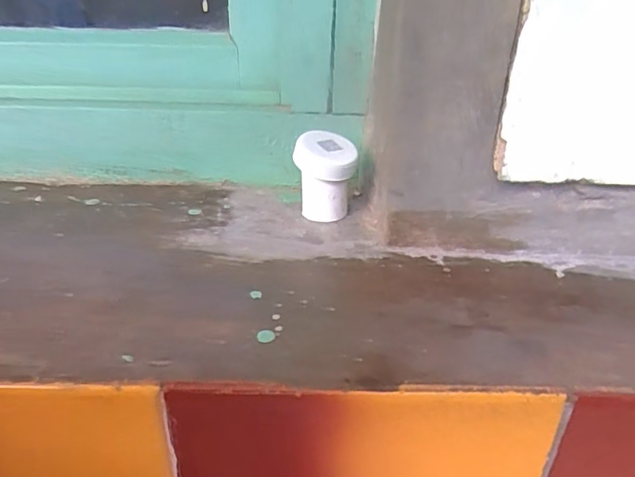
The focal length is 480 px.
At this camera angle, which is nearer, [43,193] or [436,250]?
[436,250]

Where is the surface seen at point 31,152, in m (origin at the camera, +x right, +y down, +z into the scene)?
(-0.209, -0.063, 0.351)

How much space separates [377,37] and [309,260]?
0.154m

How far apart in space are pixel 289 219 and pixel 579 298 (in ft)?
0.561

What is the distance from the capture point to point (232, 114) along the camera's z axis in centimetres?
34.5

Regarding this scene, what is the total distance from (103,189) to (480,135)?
26.1 centimetres

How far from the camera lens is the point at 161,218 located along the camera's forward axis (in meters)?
0.304

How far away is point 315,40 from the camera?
0.320m

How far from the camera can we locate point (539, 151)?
0.236 m

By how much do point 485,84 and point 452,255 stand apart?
0.091 meters

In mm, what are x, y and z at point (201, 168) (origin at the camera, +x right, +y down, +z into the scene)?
(-86, -52, 356)

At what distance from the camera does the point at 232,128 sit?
0.341 m

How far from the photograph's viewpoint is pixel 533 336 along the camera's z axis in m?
0.209

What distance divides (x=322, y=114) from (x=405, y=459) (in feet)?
0.753

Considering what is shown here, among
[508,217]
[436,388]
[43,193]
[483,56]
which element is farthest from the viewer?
[43,193]

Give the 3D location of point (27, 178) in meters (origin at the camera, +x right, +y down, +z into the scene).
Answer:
(-0.215, -0.044, 0.356)

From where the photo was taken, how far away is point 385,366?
189mm

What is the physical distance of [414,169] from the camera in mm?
253

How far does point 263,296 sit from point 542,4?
0.182 metres

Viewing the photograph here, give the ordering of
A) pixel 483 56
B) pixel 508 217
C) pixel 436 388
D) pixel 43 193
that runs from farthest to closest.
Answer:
pixel 43 193, pixel 508 217, pixel 483 56, pixel 436 388

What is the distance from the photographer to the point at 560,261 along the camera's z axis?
26.4 cm

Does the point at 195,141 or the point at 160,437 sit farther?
the point at 195,141

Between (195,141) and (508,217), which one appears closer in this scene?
(508,217)
